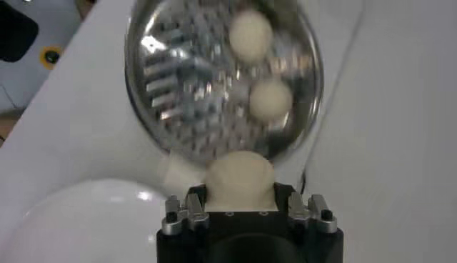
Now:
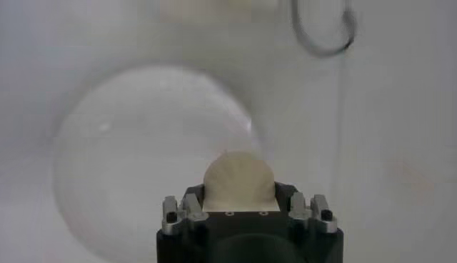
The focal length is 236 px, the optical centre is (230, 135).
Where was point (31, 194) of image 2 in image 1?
out of view
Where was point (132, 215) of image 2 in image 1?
out of view
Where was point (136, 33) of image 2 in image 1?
[128, 145]
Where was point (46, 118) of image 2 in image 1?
[26, 191]
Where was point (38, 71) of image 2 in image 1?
[41, 154]
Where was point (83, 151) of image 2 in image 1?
[42, 227]
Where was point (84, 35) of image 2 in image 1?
[88, 137]
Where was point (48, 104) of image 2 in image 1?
[35, 180]
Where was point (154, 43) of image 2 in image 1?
[139, 156]
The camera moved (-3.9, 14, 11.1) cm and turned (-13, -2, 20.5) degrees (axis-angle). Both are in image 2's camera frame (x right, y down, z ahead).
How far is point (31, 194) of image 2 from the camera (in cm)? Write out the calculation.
In image 1: out of view, so can't triangulate
Depth by eye ≈ 32.2 cm
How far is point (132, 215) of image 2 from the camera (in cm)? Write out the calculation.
In image 1: out of view, so can't triangulate
Depth by eye ≈ 36.3 cm
